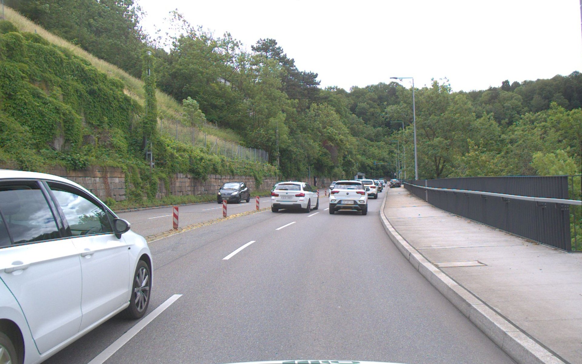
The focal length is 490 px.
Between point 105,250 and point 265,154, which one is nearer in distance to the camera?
point 105,250

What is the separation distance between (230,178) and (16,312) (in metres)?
39.1

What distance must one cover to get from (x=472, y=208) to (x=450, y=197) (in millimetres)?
3809

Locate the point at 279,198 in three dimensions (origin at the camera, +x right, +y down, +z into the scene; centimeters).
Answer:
(-73, 86, 2266)

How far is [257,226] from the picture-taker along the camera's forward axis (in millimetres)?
16636

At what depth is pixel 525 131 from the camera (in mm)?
38460

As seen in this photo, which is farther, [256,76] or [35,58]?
[256,76]

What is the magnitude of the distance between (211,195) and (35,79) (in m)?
17.1

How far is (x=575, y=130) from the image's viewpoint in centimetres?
2755

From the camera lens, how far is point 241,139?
214 feet

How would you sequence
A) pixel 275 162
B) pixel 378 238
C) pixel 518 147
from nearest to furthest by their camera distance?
pixel 378 238 < pixel 518 147 < pixel 275 162

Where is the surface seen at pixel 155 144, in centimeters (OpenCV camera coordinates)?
(-855, -200, 2986)

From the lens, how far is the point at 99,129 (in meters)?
26.6

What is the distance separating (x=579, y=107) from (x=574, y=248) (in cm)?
2177

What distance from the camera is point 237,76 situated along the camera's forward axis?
73304 mm

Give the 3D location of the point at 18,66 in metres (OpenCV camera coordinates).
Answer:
(-11.79, -4.55, 20.82)

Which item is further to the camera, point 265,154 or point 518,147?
point 265,154

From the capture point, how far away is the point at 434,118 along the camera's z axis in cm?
4961

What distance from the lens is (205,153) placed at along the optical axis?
4096 centimetres

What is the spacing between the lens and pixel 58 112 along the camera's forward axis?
21328 mm

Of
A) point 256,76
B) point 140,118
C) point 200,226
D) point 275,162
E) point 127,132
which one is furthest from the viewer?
point 256,76

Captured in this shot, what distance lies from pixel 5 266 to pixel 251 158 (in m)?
55.2

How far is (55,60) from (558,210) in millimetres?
22469
